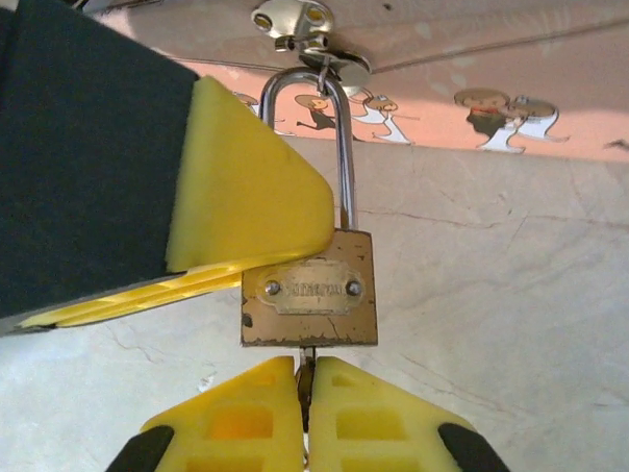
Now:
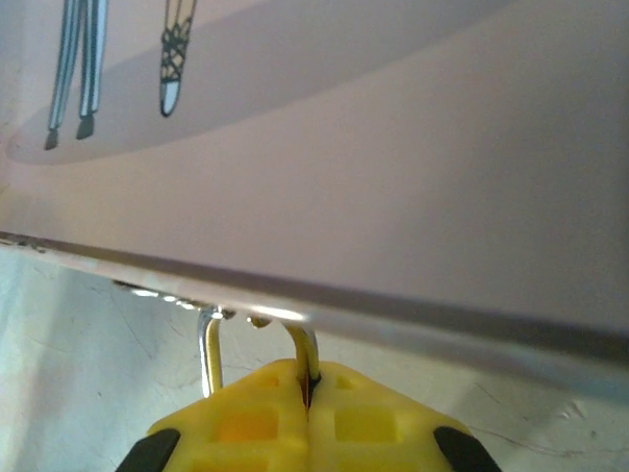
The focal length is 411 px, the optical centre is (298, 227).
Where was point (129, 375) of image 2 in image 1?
hidden
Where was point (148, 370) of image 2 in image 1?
hidden
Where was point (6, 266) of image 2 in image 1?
out of view
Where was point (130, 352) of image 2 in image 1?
hidden
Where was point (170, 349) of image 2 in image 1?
hidden
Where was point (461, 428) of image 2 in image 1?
on the gripper
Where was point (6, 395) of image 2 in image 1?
out of view
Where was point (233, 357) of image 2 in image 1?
hidden
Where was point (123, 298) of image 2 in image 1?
hidden
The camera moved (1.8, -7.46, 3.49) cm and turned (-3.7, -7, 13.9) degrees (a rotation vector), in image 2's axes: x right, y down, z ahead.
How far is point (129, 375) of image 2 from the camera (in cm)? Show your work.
Match in image 1: hidden, so can't triangulate
Depth ≈ 21.5 cm
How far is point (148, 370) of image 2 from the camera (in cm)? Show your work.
Match in image 1: hidden, so can't triangulate
Depth ≈ 20.3 cm
